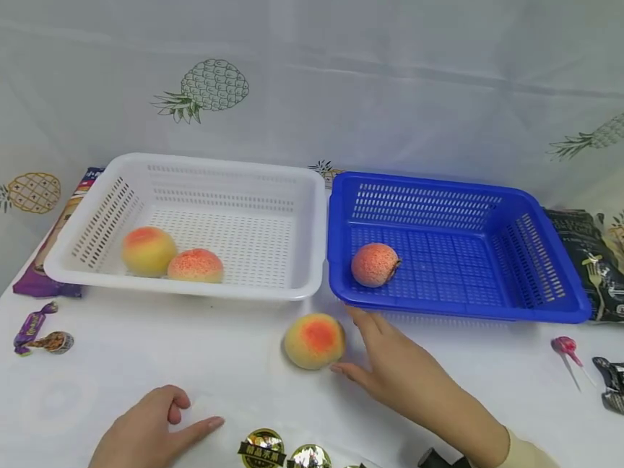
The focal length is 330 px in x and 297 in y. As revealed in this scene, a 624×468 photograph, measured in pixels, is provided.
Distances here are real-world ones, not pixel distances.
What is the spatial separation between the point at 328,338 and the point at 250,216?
0.30 meters

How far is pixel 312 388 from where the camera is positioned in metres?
0.43

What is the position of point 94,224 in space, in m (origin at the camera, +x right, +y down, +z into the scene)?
(-0.313, -0.015, 0.468)

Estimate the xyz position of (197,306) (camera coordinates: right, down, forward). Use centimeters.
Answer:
(-17.1, 12.1, 48.7)

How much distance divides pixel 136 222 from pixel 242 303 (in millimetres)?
253

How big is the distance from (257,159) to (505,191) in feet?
1.43

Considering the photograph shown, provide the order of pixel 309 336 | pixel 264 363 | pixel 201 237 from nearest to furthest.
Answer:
pixel 309 336 < pixel 264 363 < pixel 201 237

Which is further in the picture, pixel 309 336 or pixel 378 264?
pixel 378 264

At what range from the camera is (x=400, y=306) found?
0.41 meters

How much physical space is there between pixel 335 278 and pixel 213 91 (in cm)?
34.3

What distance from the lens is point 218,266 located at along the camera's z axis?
0.47 m

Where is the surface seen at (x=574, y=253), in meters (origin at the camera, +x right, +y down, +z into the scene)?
(0.429, 0.036, 0.545)

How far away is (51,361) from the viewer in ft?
1.38

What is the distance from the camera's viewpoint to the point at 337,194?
524 mm

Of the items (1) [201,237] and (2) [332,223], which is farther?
(1) [201,237]

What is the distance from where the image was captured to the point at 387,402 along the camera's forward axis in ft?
1.07

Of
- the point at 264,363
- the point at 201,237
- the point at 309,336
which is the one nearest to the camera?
the point at 309,336

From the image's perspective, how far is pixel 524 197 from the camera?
1.829ft

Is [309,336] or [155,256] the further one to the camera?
[155,256]

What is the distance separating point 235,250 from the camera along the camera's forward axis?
0.55 metres

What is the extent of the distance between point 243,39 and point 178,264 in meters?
0.33

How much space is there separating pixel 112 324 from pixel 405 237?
498mm

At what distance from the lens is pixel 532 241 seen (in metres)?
0.54
